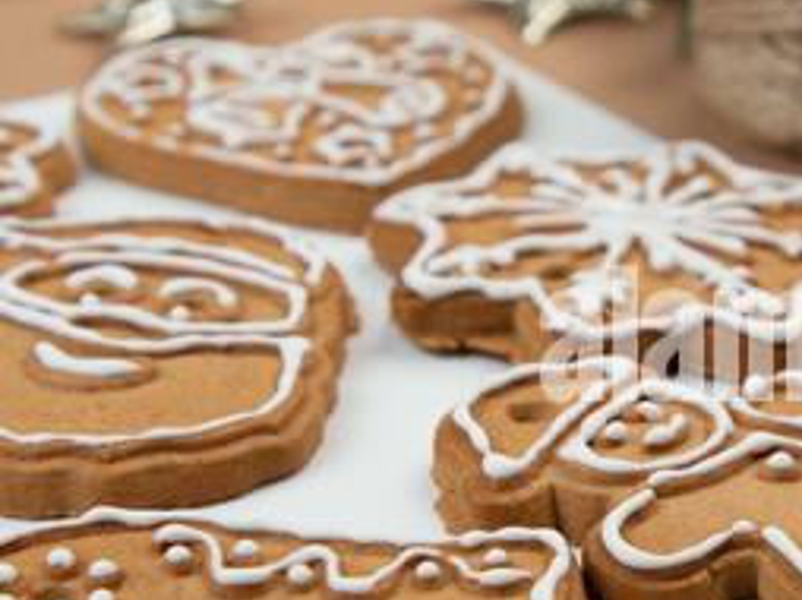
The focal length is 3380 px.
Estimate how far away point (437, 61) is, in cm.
63.1
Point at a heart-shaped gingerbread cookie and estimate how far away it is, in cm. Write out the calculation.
Position in the image: (301, 118)
Opposite edges: (80, 127), (519, 108)
Apparent span = √((519 − 80)² + (127 − 108)²) = 439 px
True span ≈ 7.9 cm
Distance = focal length × true span ÷ apparent span = 3380 × 7.9 ÷ 439 = 60.8 cm
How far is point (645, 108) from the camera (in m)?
0.653
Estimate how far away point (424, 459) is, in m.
0.515
